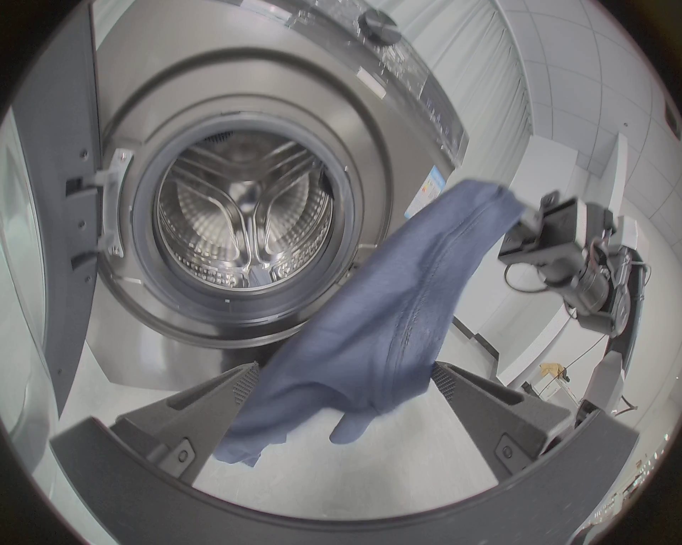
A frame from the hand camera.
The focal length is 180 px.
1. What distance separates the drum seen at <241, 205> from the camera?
~43.9 centimetres.
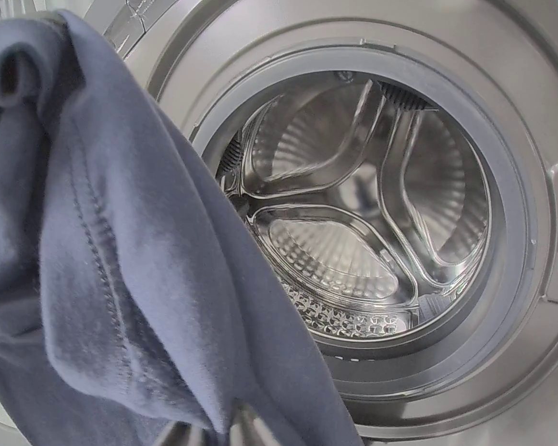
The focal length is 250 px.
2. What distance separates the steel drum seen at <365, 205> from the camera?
~46.2 centimetres.
